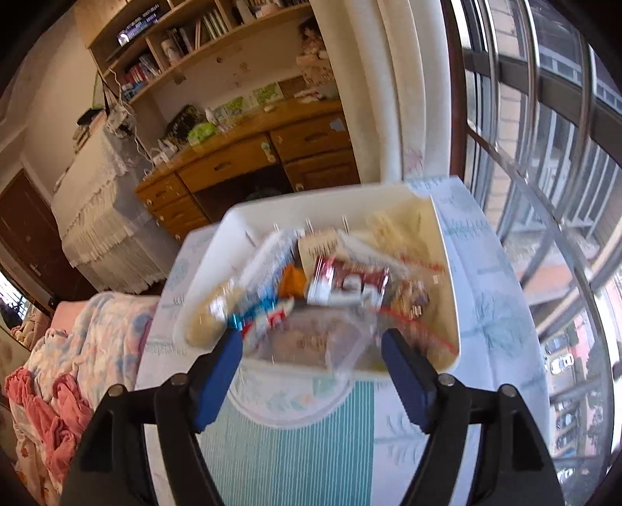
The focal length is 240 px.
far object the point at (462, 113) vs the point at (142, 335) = the point at (142, 335)
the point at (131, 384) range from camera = 48.2 cm
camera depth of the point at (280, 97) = 108.2 cm
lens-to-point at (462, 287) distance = 27.1 cm
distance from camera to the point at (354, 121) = 37.7 cm
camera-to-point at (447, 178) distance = 40.3 cm
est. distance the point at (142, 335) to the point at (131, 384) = 16.0 cm
